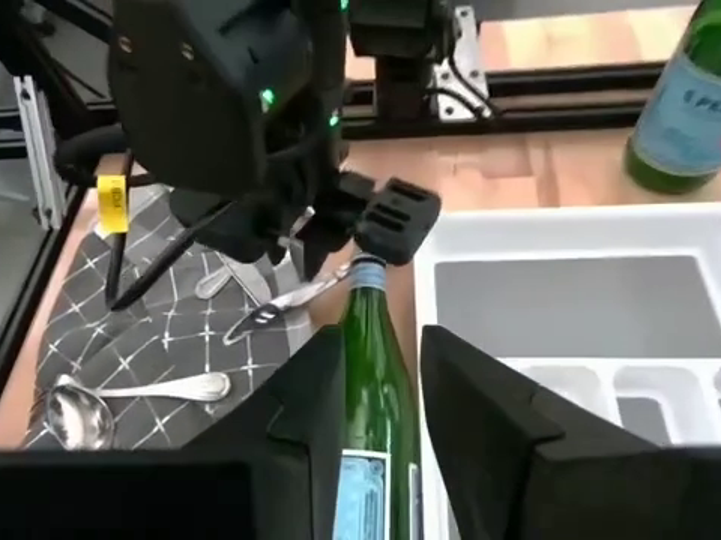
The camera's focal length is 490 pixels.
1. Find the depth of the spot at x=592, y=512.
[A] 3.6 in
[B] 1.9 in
[B]
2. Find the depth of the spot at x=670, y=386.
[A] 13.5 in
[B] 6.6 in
[A]
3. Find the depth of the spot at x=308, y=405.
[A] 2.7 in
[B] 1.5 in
[A]
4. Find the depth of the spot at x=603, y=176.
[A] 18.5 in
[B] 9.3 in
[A]
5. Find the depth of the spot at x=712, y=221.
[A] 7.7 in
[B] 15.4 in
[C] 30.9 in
[B]
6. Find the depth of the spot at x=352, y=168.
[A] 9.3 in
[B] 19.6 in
[B]
